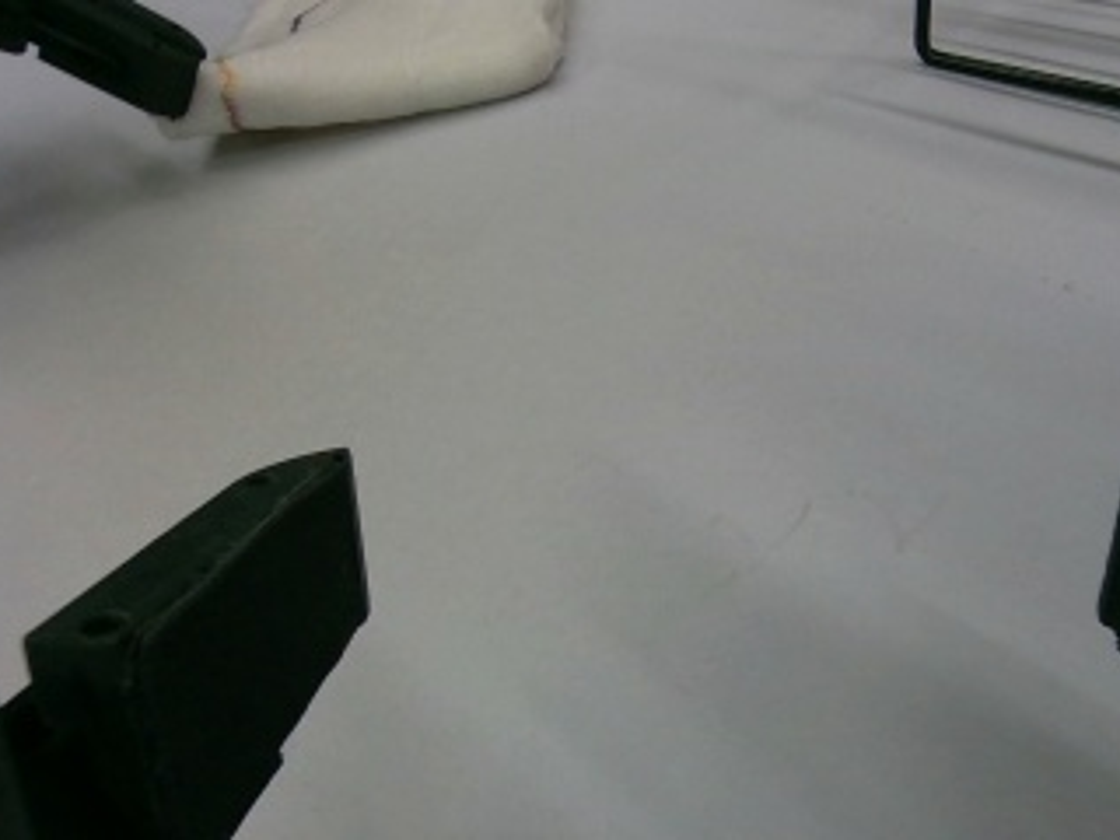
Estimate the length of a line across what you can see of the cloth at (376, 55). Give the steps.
True size ~ 12.2 cm
Opposite edges: (200, 71), (562, 40)
Apparent size = sqrt((562 - 200)**2 + (71 - 40)**2) = 363 px
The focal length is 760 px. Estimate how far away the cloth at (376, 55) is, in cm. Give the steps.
Depth = focal length * true size / apparent size = 760 * 12.2 / 363 = 25.5 cm
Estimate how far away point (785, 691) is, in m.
0.127
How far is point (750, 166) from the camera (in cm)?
21.6
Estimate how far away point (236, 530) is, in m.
0.070
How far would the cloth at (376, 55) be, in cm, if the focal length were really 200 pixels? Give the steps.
Depth = focal length * true size / apparent size = 200 * 12.2 / 363 = 6.7 cm
